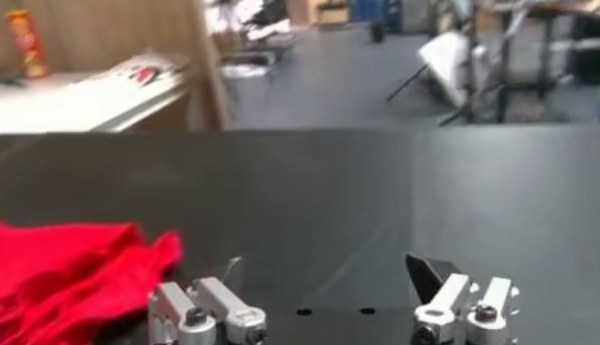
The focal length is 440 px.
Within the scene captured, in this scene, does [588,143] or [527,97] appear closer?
[588,143]

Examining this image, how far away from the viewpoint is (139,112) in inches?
41.23

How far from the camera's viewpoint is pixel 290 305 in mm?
328

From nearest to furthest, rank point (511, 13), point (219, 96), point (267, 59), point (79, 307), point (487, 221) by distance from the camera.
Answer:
point (79, 307)
point (487, 221)
point (219, 96)
point (511, 13)
point (267, 59)

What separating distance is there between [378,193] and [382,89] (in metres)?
3.425

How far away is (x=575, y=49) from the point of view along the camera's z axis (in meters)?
3.374

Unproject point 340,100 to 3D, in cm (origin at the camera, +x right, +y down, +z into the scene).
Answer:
(33.7, -59.5, 361.7)

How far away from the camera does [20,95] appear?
3.907 feet

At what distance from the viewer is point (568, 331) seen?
276 millimetres

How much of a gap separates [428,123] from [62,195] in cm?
262.9

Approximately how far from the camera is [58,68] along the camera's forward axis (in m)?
1.579

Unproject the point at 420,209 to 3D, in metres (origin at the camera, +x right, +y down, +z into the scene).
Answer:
(0.117, 0.036, 0.423)

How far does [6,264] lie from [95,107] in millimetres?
687

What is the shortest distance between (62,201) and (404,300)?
43.0 centimetres

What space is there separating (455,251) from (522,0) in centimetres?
203.6

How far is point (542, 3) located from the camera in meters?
1.739

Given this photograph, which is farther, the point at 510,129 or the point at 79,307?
the point at 510,129

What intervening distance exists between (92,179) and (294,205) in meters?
0.301

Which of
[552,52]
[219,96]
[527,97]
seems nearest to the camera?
[219,96]

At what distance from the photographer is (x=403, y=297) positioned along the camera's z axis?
1.054ft

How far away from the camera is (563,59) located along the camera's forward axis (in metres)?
3.558

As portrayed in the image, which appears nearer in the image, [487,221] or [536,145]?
[487,221]

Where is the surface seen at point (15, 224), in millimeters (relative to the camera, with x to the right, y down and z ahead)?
(-324, 59, 502)
